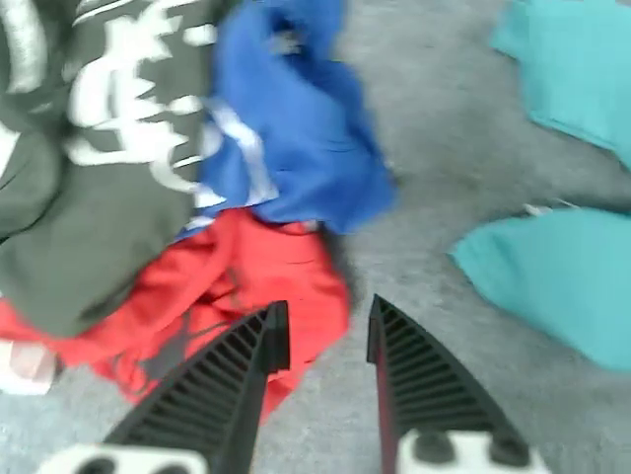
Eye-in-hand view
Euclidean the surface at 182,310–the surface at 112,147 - 0.090 m
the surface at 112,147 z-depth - 0.219 m
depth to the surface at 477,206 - 0.267 m
